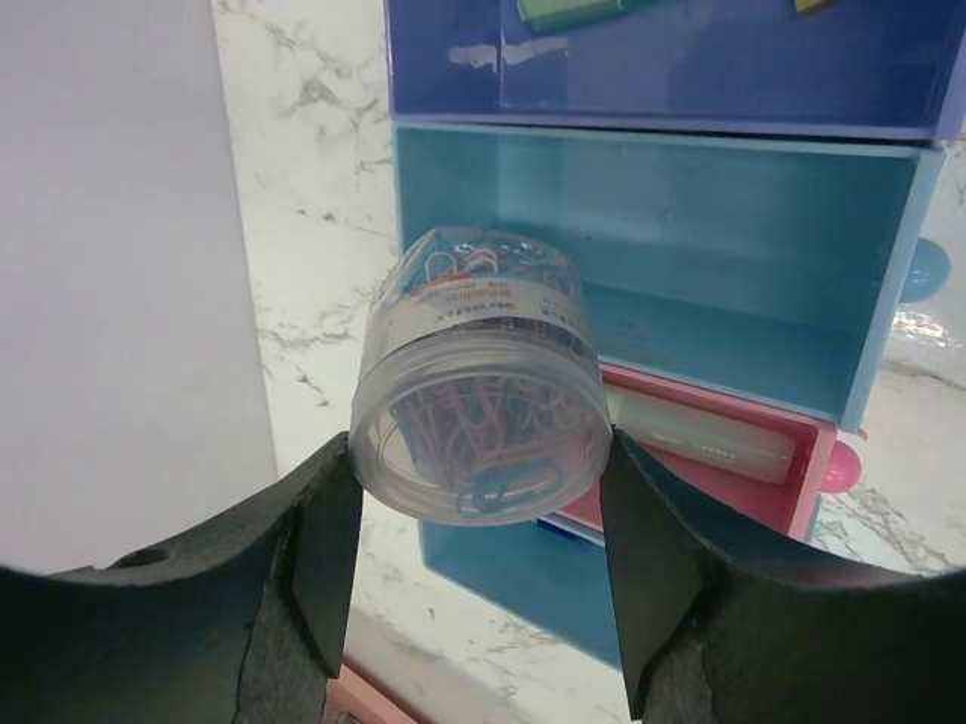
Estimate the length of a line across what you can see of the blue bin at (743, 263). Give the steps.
Real span ≈ 16.7 cm
Edge pixels: (396, 148), (899, 293)
Span in the image = sqrt((899 - 396)^2 + (293 - 148)^2) = 523 px
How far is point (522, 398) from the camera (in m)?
0.123
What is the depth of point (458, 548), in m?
0.321
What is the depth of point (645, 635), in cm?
10.0
